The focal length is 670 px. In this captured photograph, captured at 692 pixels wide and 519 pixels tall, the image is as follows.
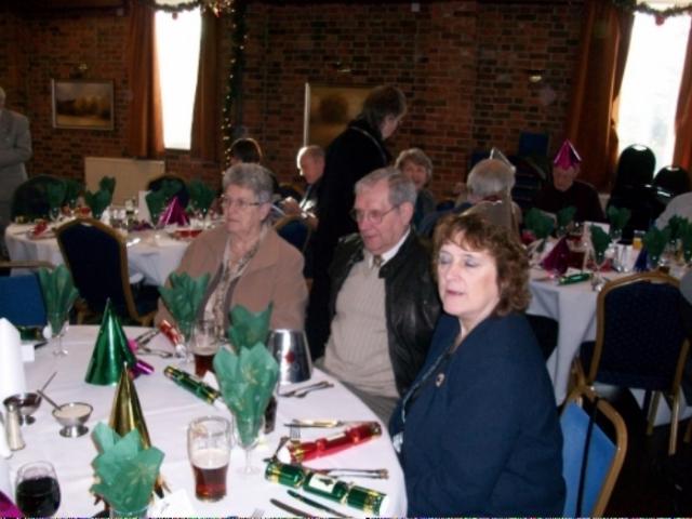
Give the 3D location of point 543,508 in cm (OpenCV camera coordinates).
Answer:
(46, 58, 157)

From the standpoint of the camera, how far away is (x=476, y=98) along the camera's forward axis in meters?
6.79

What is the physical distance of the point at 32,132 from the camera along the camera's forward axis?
29.1 feet

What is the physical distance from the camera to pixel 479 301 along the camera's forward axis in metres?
1.70

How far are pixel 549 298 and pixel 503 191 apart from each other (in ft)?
2.19

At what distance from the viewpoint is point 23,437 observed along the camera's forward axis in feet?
5.23

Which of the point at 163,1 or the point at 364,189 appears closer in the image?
the point at 364,189

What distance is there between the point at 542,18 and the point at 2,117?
4943 mm

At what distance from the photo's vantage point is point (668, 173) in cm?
595

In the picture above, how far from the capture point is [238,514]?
1335 mm

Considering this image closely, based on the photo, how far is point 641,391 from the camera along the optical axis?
3.77 meters

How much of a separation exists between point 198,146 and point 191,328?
6178 mm

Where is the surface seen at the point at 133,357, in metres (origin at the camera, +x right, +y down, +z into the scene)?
(-0.62, 0.28, 1.96)

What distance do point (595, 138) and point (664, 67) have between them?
1015 millimetres

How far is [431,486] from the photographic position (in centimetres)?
155

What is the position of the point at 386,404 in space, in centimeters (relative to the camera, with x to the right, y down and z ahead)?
(14, 50, 232)

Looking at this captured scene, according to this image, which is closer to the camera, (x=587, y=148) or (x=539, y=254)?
(x=539, y=254)

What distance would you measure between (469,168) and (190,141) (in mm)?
3360

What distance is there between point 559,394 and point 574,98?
3782 millimetres

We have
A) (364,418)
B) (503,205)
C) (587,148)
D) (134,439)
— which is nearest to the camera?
(134,439)

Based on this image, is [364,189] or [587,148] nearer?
[364,189]

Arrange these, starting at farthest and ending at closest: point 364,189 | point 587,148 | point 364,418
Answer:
point 587,148, point 364,189, point 364,418

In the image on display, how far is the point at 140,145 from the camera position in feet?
26.7
